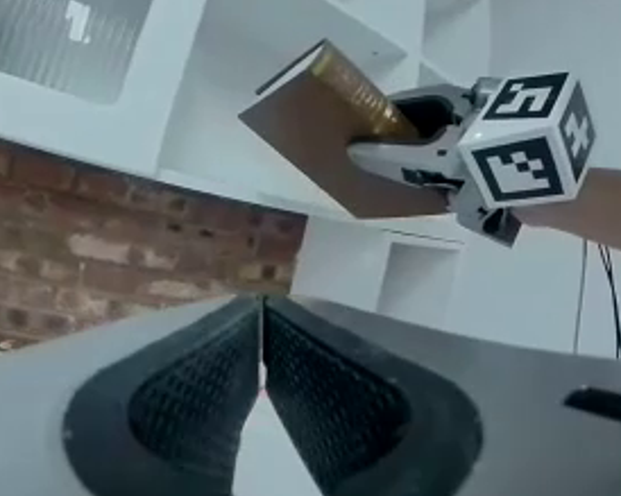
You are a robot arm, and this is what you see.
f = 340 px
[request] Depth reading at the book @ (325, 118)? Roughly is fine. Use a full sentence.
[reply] The estimated depth of the book @ (325, 118) from the camera is 12 inches.
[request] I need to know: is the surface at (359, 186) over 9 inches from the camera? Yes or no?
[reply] Yes.
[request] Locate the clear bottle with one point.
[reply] There isn't a clear bottle in this view.
